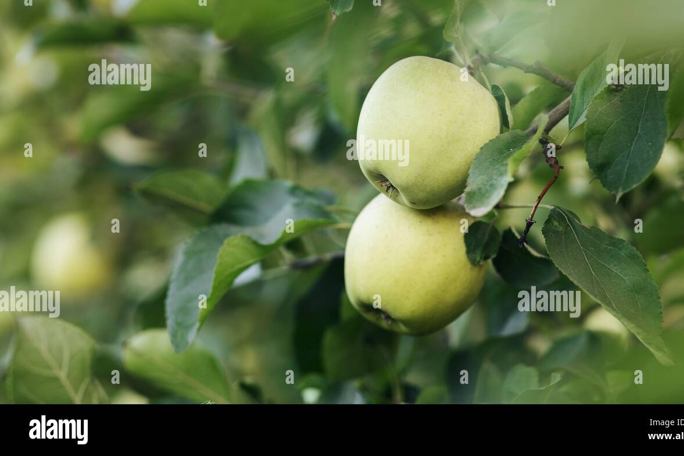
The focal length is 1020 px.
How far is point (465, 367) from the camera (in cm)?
61.2
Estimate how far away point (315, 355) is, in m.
0.644
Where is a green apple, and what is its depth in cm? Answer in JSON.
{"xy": [423, 131], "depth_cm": 43.2}
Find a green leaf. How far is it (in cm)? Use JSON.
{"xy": [236, 247], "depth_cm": 49.2}
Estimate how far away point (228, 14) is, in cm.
64.3
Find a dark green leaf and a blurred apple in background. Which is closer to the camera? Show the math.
Dark green leaf: at (609, 275), depth ≈ 43.7 cm
Blurred apple in background: at (68, 257), depth ≈ 100.1 cm
Depths: 43.7 < 100.1
Answer: dark green leaf
